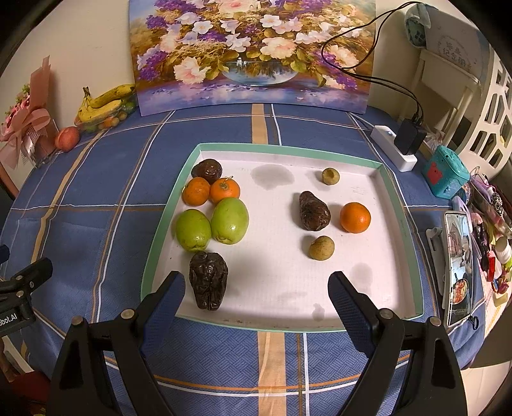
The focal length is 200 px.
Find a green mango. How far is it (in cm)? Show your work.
Position in the image: (230, 218)
Edges: (223, 243), (237, 198)
Apparent size = √((237 − 223)² + (243 − 198)²) = 47 px
Actual size ≈ 4.8 cm
Distance = focal length × actual size / apparent size = 200 × 4.8 / 47 = 20.4 cm
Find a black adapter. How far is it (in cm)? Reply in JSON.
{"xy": [409, 138], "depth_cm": 25.1}
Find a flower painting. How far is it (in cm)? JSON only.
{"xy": [216, 57], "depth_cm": 31.6}
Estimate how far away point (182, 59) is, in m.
0.309
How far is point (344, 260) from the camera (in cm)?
20.1
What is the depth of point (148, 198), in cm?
25.0
